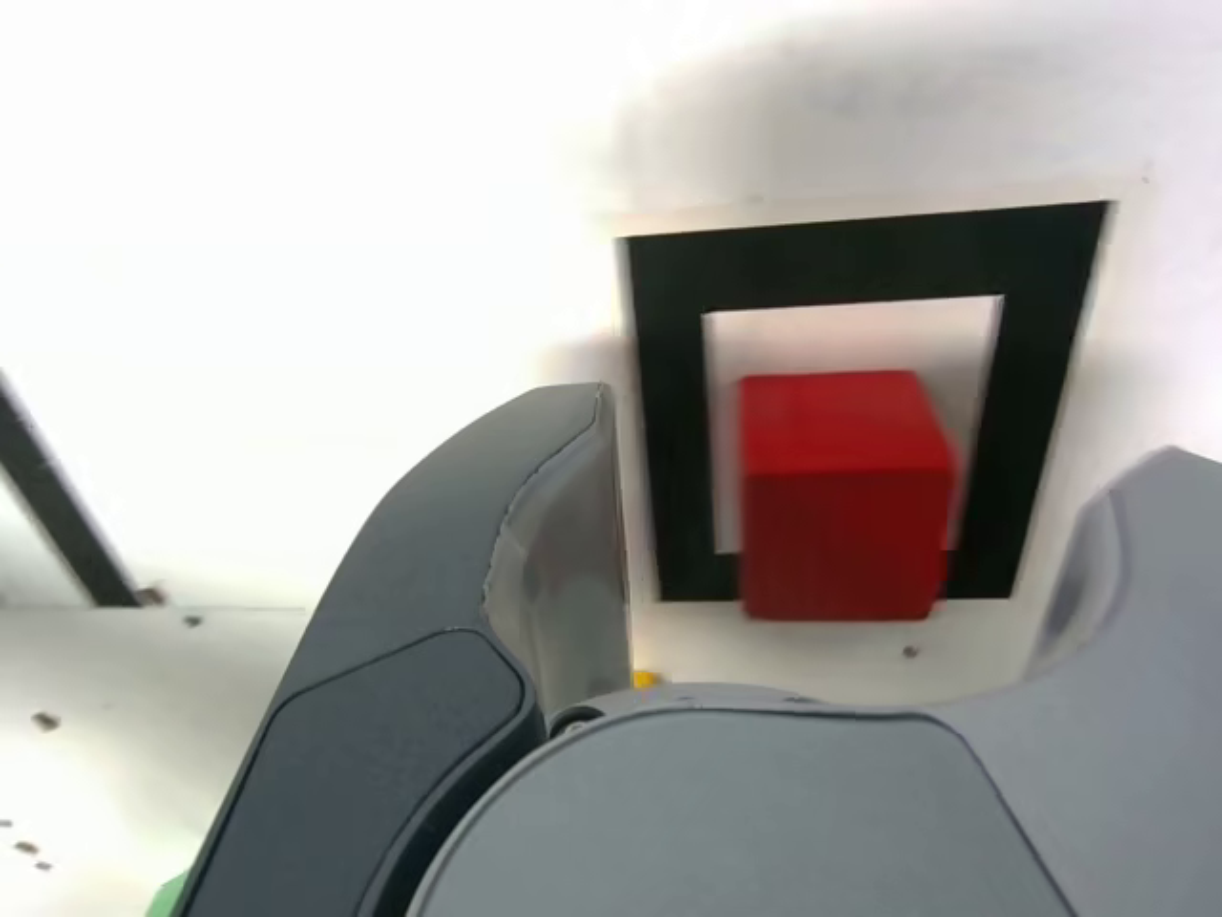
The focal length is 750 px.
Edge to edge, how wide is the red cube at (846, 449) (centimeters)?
4cm
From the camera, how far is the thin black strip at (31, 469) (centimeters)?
22cm
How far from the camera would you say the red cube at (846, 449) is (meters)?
0.15m
